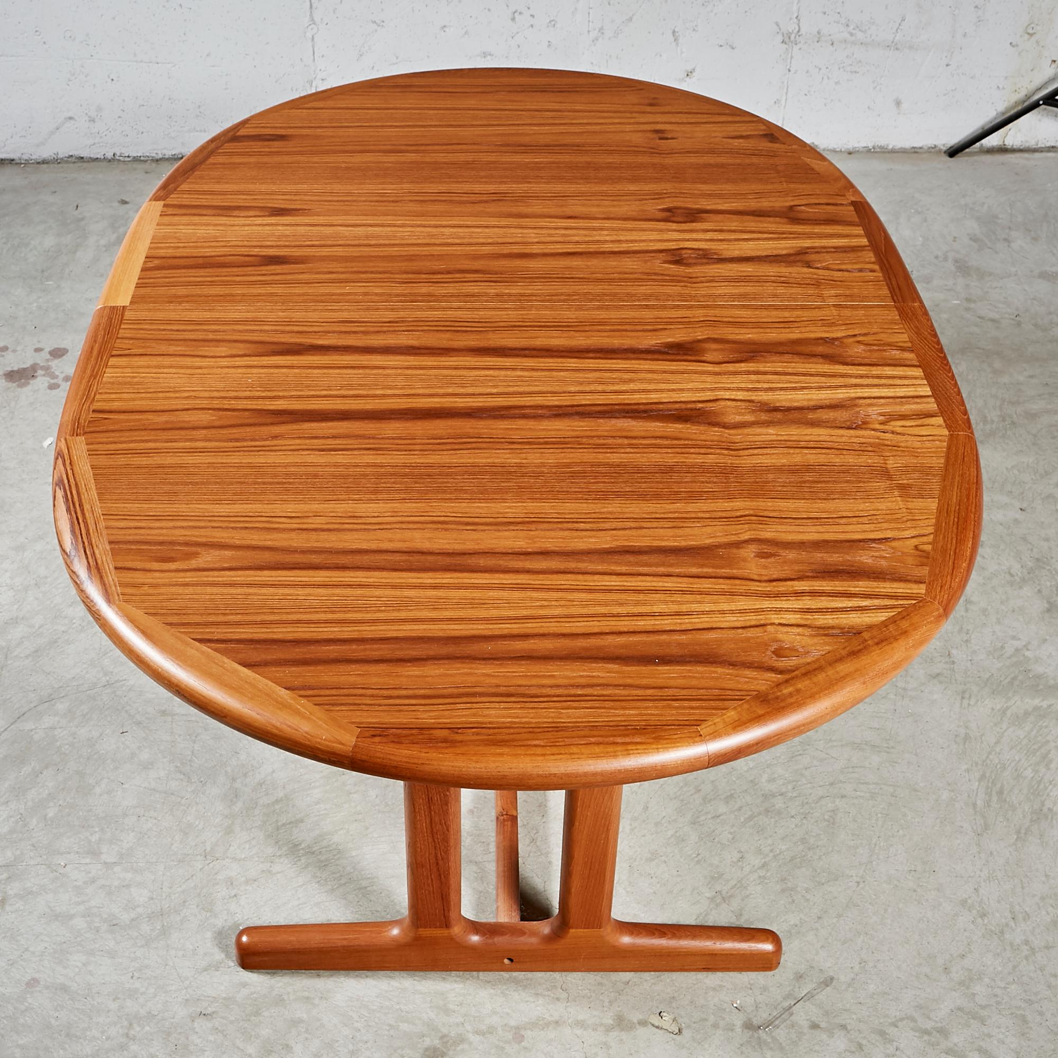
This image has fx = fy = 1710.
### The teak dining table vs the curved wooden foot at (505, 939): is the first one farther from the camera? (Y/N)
N

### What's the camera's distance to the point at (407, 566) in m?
1.7 m

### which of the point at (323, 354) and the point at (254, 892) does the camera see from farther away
the point at (254, 892)

